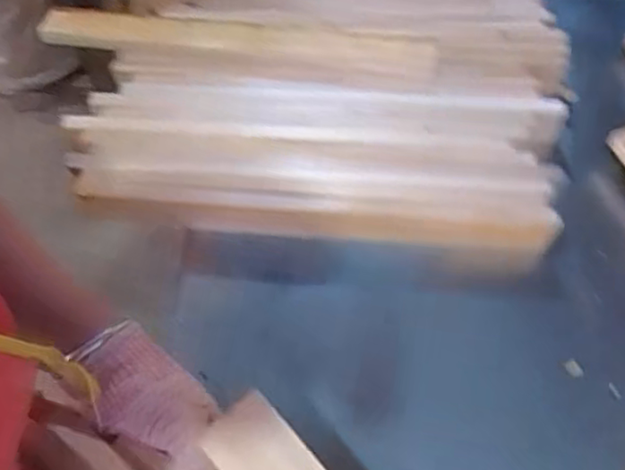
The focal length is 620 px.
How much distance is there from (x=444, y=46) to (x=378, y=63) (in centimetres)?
8.8

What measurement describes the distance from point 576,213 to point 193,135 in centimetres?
42.9

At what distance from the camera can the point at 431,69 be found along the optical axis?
75.2 cm

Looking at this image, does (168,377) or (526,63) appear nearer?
(168,377)

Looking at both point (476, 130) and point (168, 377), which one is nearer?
point (168, 377)

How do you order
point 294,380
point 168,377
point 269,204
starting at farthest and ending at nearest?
point 269,204 > point 294,380 > point 168,377

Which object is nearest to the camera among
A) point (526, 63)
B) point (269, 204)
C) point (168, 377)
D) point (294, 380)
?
point (168, 377)

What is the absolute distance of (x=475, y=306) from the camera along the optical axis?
0.632 metres

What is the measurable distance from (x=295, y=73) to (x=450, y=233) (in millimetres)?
276

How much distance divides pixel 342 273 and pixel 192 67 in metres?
0.318

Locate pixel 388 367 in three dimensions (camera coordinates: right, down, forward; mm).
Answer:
(73, 127, 599)

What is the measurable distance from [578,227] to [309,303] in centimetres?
29.3

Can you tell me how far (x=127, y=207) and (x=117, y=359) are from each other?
28.3 cm

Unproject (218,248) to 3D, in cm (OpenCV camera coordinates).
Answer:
(-10.4, 1.5, 68.9)

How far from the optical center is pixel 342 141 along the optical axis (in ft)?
2.288

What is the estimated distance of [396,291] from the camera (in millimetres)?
644

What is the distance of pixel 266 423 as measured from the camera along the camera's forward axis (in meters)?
0.399

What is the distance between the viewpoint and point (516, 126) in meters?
0.703

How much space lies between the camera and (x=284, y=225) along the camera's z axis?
2.208ft

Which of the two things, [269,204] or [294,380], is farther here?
[269,204]

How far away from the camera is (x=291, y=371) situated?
59.9 centimetres

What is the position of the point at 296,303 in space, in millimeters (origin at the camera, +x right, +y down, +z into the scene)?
(-16, 71, 644)

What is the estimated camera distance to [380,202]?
64.5 cm
